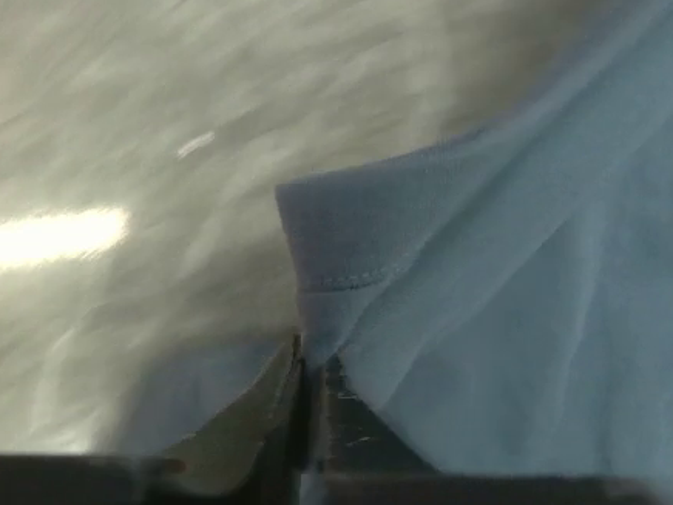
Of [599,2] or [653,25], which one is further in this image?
[599,2]

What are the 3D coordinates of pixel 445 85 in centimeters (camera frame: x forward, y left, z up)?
(36.1, -6.4, 9.8)

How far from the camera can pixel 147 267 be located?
0.30 meters

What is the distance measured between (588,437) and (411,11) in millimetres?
267

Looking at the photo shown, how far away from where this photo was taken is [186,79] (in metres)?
0.31

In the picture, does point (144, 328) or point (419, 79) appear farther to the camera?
point (419, 79)

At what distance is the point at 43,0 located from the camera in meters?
0.29

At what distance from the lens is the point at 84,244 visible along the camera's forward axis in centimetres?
29.5

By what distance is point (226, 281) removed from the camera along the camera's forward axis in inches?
12.49

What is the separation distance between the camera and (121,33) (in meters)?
0.30

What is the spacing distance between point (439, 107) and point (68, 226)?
0.21 meters

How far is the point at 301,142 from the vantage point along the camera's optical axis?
1.088 feet

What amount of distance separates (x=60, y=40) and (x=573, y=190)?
0.884 ft

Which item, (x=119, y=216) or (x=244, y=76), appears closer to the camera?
(x=119, y=216)

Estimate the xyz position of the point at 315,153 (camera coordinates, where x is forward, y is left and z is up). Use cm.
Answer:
(33.4, 1.1, 5.4)

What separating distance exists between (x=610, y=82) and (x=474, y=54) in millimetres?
80

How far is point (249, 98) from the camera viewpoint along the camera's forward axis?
32.2 cm

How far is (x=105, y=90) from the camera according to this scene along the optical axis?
299 mm

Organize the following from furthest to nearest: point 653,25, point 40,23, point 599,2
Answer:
point 599,2
point 653,25
point 40,23

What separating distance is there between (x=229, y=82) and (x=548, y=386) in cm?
23.8

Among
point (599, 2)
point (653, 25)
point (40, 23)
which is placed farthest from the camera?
point (599, 2)

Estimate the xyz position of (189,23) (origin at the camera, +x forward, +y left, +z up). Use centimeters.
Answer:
(31.2, 7.5, 11.6)

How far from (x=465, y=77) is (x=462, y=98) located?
0.01 meters
